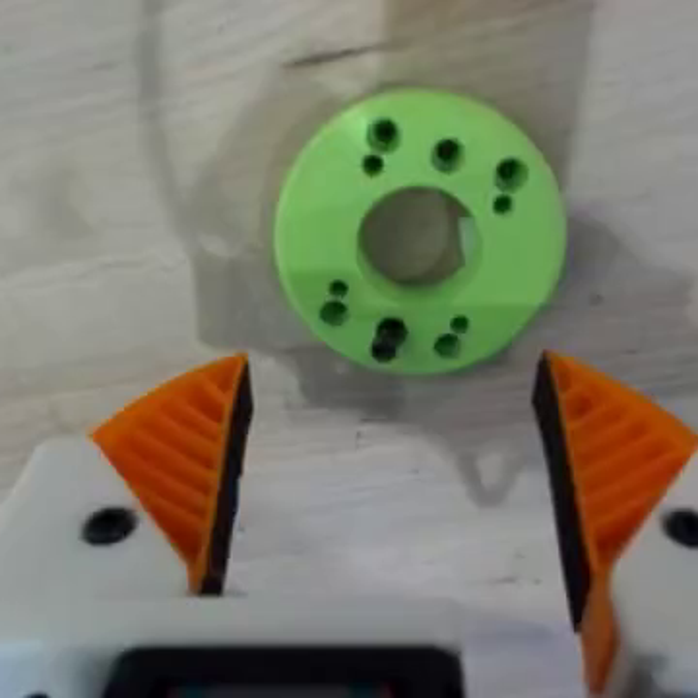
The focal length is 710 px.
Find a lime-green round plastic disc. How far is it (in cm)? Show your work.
Location: (413, 138)
Opposite edges: (316, 333), (519, 131)
Size in pixels = sqrt((519 - 316)^2 + (333 - 131)^2) = 286 px
Real size ≈ 8.7 cm
Depth = focal length * real size / size in pixels = 710 * 8.7 / 286 = 21.6 cm
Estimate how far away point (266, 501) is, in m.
0.28
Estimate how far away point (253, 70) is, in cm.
21.5
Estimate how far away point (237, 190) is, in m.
0.23
